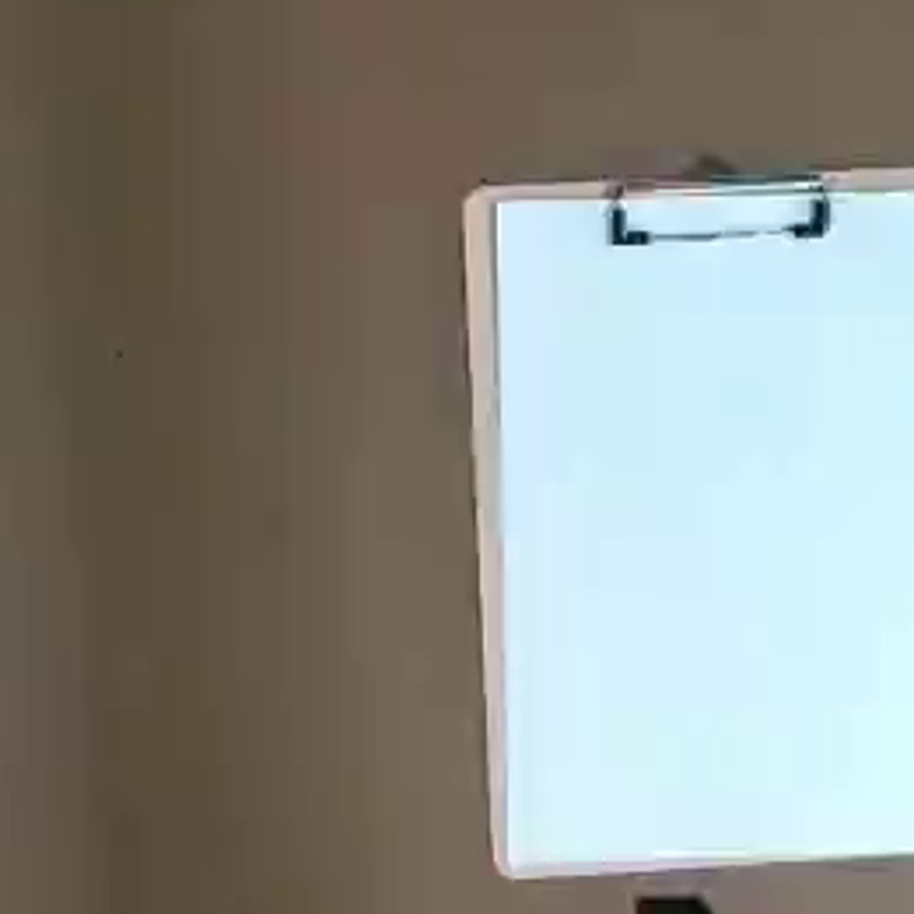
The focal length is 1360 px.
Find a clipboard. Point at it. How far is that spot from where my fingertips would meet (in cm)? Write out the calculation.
Where the fingertips would meet: pixel (248, 908), depth ~ 15.6 cm
Clipboard: pixel (719, 358), depth ~ 59.7 cm
Ahead = object depth - fingertip depth = 59.7 - 15.6 = 44.1 cm
Right of the fingertips ~ 18.3 cm
Down from the fingertips ~ -8.7 cm
Straight-line distance = sqrt(ahead**2 + right**2 + down**2) = sqrt(44.1**2 + 18.3**2 + (-8.7)**2) = 48.5 cm
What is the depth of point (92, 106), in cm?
59.1
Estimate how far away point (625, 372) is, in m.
0.597
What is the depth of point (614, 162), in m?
0.595
